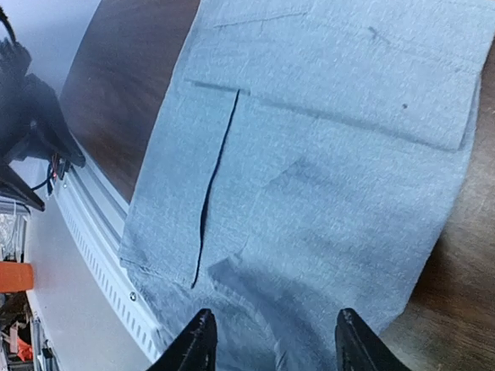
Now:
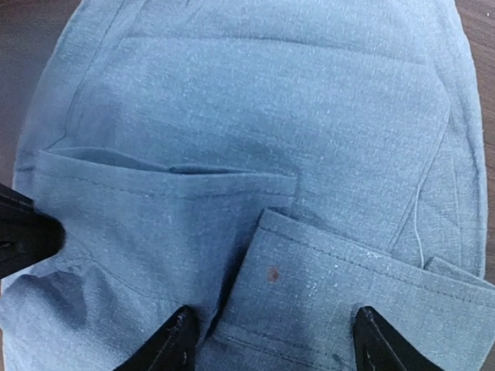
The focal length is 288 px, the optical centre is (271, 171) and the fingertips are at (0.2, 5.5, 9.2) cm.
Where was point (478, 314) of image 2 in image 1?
[473, 12]
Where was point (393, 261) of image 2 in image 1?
out of view
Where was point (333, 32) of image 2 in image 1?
out of view
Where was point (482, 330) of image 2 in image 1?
[480, 23]
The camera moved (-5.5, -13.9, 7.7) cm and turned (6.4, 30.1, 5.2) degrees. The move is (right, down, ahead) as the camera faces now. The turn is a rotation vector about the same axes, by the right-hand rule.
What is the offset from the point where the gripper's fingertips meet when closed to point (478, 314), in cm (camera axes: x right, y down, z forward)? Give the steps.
Same point in image 1: (473, 12)
Lens distortion: too large to triangulate
Depth by eye ≈ 8.7 cm
Right of the camera ≈ 8.6 cm
Down from the camera ≈ 5.9 cm
From the fingertips = (right, down, depth) - fingertips = (8.6, 5.9, 8.7) - (0.2, 5.5, 9.2) = (8.4, 0.4, -0.5) cm
Is that point where the fingertips would close? no
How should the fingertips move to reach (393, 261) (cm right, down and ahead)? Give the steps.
Same point in image 1: out of view, so can't triangulate
Depth by eye ≈ 9.9 cm
Right of the camera ≈ 4.7 cm
Down from the camera ≈ 3.4 cm
From the fingertips = (right, down, depth) - fingertips = (4.7, 3.4, 9.9) - (0.2, 5.5, 9.2) = (4.5, -2.1, 0.7) cm
Is that point where the fingertips would close? maybe
